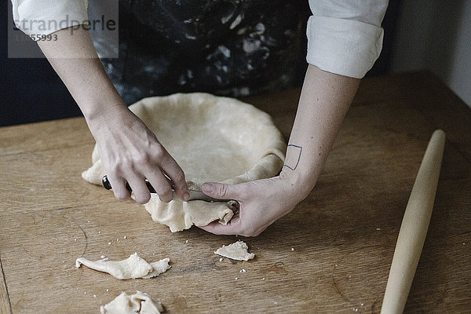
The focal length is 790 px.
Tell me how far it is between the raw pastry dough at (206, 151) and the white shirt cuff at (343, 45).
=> About 32.8 cm.
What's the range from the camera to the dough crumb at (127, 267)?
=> About 101.9 cm.
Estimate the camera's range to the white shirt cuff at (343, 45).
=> About 98.7 cm.
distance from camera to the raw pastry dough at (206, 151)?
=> About 122.7 cm.
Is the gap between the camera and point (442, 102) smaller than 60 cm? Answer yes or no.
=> No.
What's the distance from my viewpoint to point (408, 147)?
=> About 126.8 cm.
